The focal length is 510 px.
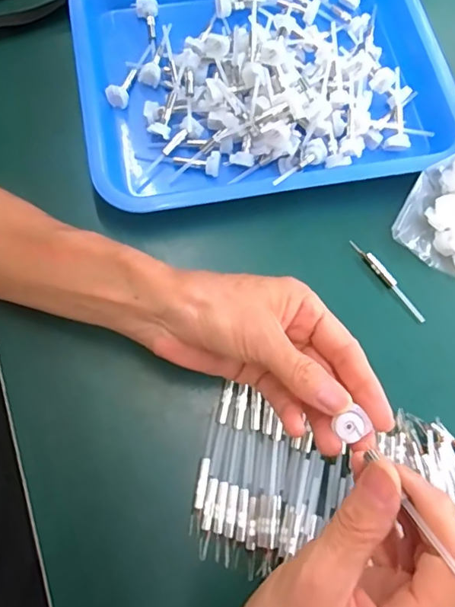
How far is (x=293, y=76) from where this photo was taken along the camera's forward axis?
0.380m

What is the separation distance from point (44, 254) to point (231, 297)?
11.4 centimetres

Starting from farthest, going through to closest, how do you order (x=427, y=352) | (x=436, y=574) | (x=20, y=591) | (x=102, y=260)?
(x=20, y=591)
(x=427, y=352)
(x=102, y=260)
(x=436, y=574)

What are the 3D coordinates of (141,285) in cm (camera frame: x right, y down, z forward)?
(-4.7, -1.1, 27.7)

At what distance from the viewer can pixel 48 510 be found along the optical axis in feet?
1.042

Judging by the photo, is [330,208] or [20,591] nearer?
[330,208]

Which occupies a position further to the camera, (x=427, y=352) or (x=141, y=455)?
(x=427, y=352)

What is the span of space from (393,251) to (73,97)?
0.903ft

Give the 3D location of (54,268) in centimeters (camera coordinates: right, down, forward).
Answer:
(-10.0, -2.1, 29.0)

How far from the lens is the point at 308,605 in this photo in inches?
8.64

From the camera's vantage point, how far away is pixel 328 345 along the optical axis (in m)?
0.286

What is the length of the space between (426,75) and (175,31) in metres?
0.221

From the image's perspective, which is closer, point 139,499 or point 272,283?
point 272,283

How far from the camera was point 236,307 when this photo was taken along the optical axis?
0.266 m

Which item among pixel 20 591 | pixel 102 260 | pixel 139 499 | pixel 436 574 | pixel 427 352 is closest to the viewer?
pixel 436 574

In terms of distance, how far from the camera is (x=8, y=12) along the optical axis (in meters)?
0.405

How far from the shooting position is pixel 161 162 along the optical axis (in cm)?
37.5

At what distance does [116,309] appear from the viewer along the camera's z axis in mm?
284

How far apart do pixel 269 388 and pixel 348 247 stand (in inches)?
5.50

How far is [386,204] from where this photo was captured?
1.194 ft

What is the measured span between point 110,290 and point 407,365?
0.703 feet

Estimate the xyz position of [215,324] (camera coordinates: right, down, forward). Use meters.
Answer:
(-0.006, 0.010, 0.264)

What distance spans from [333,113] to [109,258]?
216 mm
